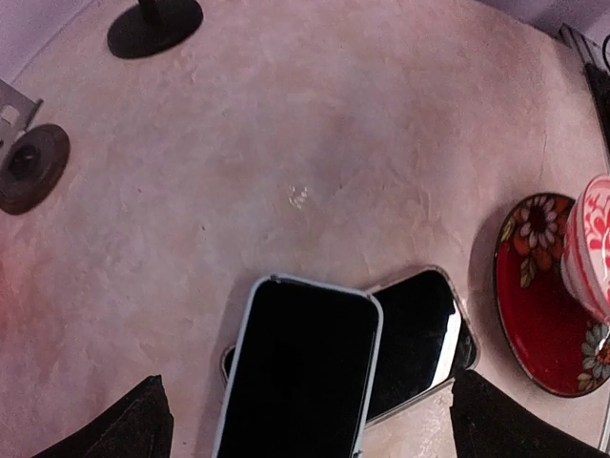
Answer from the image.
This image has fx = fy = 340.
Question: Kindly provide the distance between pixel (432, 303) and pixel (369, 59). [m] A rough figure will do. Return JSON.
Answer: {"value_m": 0.23}

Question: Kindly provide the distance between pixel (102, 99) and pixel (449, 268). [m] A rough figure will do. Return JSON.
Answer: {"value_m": 0.33}

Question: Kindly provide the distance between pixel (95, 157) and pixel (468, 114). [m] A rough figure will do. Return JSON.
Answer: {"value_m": 0.33}

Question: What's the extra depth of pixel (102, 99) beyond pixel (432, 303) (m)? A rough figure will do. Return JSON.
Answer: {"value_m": 0.07}

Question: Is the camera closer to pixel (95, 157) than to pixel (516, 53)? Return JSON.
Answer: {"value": true}

